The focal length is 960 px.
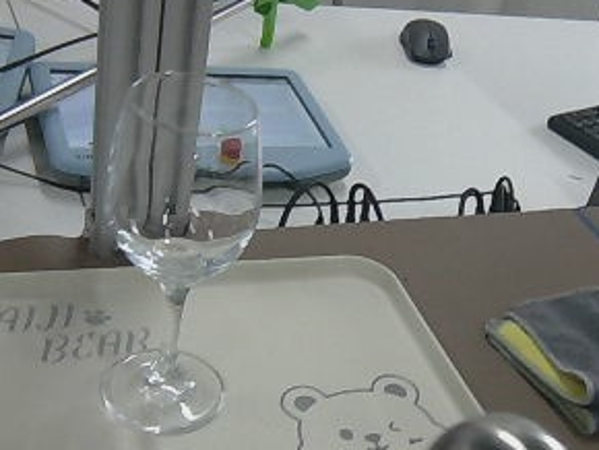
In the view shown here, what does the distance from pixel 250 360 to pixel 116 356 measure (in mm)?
81

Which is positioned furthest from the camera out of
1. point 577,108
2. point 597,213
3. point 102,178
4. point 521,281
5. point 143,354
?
point 577,108

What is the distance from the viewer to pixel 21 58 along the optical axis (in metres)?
1.076

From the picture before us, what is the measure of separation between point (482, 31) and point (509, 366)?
954 millimetres

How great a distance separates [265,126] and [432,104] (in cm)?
27.8

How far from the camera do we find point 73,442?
1.769 feet

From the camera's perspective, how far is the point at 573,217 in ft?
2.778

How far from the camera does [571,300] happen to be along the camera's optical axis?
71.1 centimetres

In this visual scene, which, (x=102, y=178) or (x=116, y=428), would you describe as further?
(x=102, y=178)

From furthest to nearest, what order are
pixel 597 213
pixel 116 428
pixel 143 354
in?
pixel 597 213 → pixel 143 354 → pixel 116 428

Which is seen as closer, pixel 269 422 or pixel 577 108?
pixel 269 422

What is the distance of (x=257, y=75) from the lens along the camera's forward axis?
3.814 feet

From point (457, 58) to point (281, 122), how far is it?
0.417 meters

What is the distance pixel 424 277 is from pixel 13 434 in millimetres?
322

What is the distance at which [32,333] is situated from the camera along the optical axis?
0.606m

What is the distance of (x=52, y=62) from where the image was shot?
1100 millimetres

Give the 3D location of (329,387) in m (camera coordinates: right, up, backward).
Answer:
(0.019, -0.103, -0.608)

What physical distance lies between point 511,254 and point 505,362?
0.143 metres

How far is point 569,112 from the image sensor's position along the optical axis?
1281 mm

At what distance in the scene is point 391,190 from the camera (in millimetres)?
1035

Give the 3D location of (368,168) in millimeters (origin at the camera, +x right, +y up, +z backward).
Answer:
(77, 63, -1065)

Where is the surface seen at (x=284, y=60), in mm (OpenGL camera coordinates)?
(-18, 210, -1267)

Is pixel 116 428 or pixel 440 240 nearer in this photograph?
pixel 116 428
